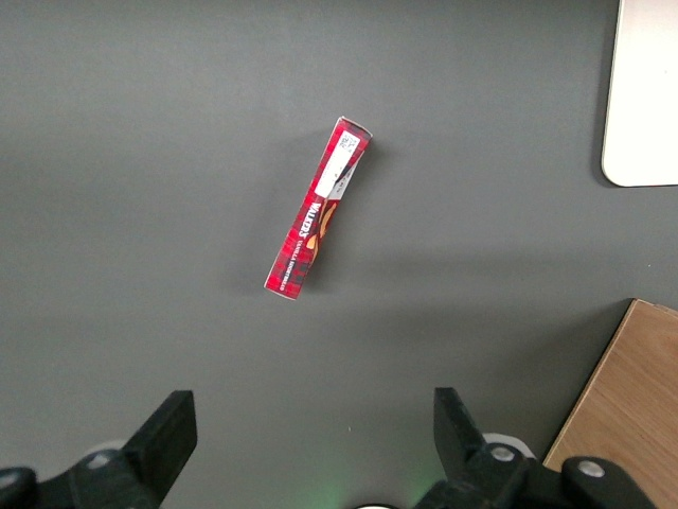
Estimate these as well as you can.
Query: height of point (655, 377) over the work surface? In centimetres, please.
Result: 9.4
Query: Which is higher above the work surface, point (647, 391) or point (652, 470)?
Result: point (652, 470)
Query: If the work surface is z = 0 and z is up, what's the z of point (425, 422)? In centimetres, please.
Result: 0.0
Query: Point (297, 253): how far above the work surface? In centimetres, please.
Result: 10.4
